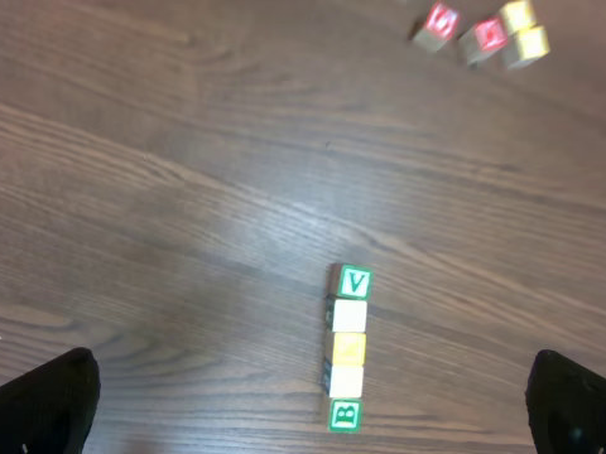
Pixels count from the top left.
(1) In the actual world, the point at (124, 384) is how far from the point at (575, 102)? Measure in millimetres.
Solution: 570 mm.
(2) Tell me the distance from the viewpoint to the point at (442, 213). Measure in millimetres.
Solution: 435 mm.
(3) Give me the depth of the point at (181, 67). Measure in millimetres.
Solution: 387 mm.
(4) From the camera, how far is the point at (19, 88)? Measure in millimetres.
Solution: 359 mm.
